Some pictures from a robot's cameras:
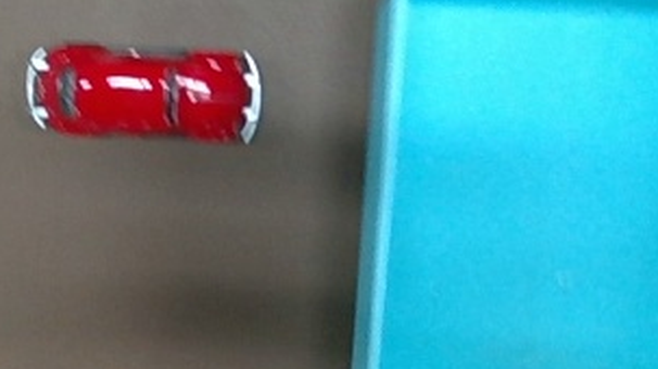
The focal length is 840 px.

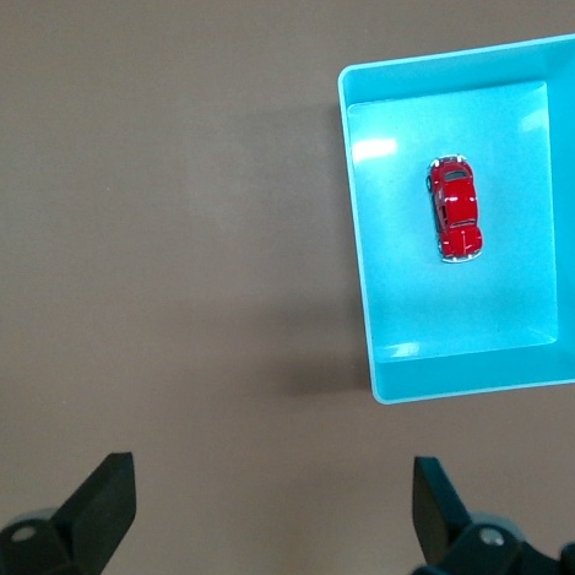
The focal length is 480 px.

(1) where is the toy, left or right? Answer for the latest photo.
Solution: right
